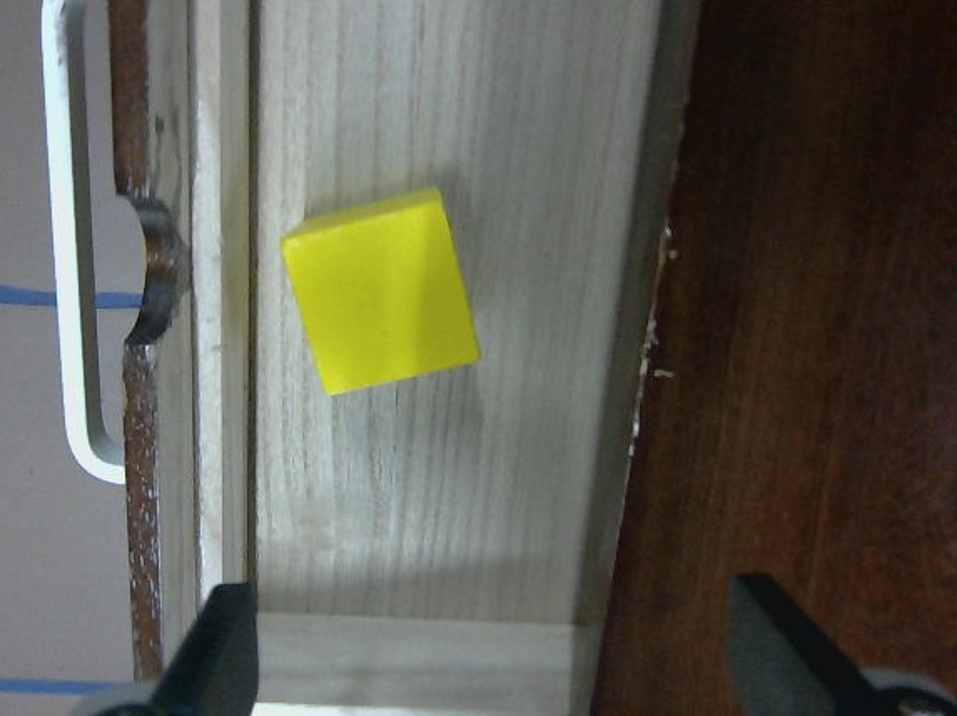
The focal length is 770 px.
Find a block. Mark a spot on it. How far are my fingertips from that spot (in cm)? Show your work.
Where the fingertips would meet: pixel (487, 596), depth ≈ 16.0 cm
Block: pixel (376, 277), depth ≈ 22.9 cm
Forward = object depth - fingertip depth = 22.9 - 16.0 = 6.9 cm
Right of the fingertips ≈ -2.7 cm
Down from the fingertips ≈ -7.0 cm
Distance = √(forward² + right² + down²) = √(6.9² + (-2.7)² + (-7.0)²) = 10.2 cm
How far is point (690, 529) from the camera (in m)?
0.208
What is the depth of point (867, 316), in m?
0.196
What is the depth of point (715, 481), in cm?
20.4
